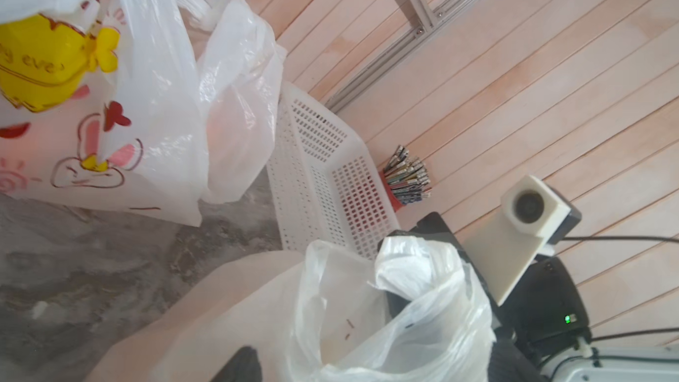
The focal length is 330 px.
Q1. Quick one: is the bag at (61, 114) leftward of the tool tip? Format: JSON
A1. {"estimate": true}

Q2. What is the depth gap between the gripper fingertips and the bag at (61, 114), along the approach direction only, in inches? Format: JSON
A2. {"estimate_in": 6.2}

